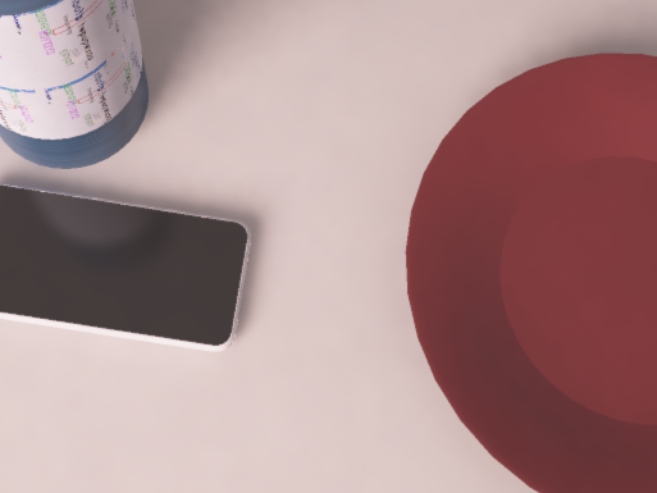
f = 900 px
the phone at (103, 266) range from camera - 463 mm
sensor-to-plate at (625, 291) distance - 493 mm
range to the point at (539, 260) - 493 mm
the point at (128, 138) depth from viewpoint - 489 mm
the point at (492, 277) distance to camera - 486 mm
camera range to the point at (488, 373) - 463 mm
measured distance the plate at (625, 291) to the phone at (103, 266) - 279 mm
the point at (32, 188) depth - 472 mm
